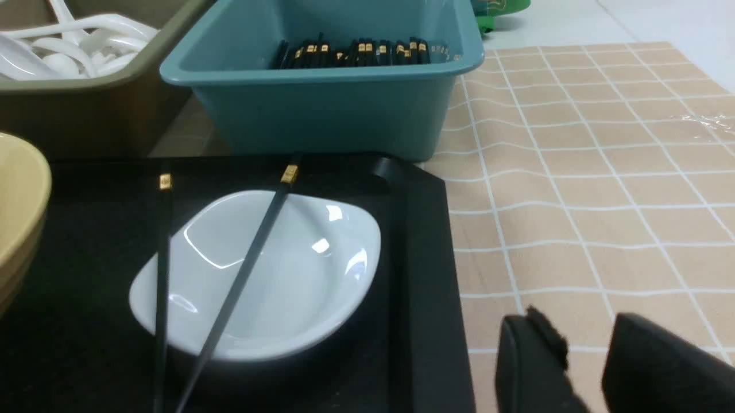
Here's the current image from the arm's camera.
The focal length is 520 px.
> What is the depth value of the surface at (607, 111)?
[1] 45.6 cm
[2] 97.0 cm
[1]
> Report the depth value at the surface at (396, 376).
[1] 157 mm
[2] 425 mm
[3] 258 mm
[3]
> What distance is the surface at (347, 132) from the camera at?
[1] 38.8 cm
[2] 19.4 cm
[1]
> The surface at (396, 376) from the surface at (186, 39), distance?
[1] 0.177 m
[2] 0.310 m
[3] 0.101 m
[2]
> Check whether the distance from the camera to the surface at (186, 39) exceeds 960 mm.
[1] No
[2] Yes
[1]
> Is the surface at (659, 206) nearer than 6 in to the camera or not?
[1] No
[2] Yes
[1]
